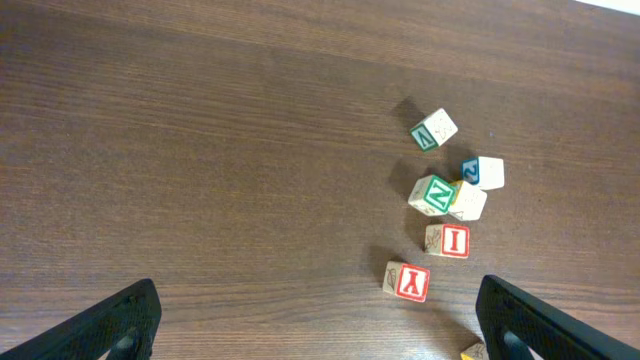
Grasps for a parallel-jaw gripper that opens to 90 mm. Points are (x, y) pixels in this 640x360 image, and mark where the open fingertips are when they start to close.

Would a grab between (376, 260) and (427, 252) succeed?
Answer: No

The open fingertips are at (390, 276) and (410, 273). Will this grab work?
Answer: No

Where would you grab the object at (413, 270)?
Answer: [[396, 304], [404, 255]]

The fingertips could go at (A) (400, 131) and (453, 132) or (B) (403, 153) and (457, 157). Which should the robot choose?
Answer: A

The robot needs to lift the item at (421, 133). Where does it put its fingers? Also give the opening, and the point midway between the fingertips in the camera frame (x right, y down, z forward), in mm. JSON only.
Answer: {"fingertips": [[412, 116], [442, 149]], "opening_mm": 50, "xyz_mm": [118, -53, 361]}

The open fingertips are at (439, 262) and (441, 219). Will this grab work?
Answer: Yes

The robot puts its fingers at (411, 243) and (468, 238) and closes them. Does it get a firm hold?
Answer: Yes

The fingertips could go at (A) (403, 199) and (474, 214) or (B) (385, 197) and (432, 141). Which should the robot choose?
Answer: A

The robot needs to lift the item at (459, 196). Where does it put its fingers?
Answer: [[403, 219], [454, 167]]

